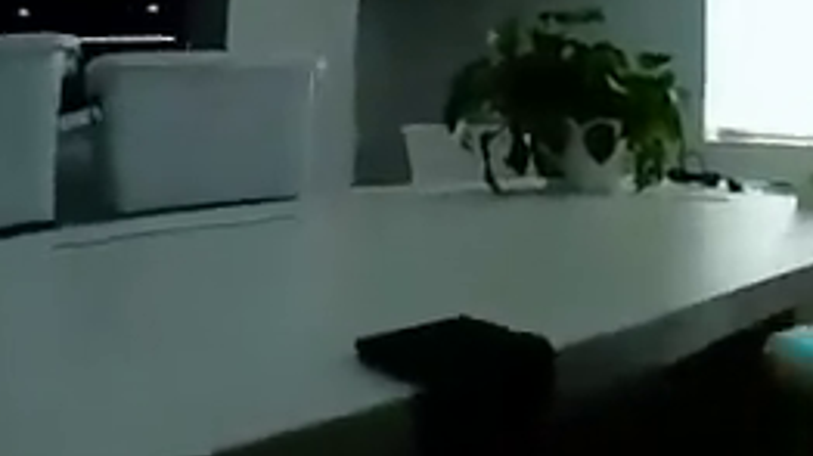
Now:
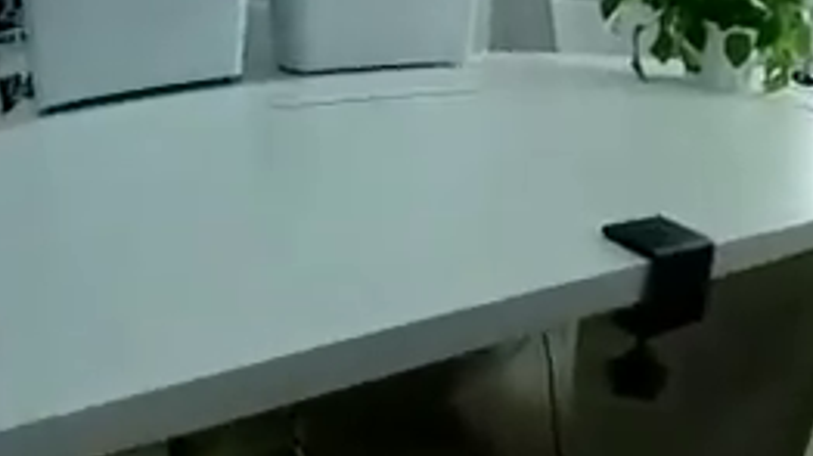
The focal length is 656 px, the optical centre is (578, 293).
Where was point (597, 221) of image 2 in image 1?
[357, 335]
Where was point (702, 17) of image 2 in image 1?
[558, 113]
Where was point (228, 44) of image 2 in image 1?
[39, 181]
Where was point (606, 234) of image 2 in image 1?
[361, 352]
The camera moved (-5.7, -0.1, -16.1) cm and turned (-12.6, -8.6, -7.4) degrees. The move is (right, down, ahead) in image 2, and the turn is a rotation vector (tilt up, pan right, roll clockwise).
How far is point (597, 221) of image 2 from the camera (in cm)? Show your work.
Match in image 1: (357, 335)
Lens distortion: too large to triangulate
Depth by eye ≈ 41.8 cm
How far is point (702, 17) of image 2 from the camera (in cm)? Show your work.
Match in image 1: (558, 113)
Lens distortion: too large to triangulate
Depth by eye ≈ 111.9 cm
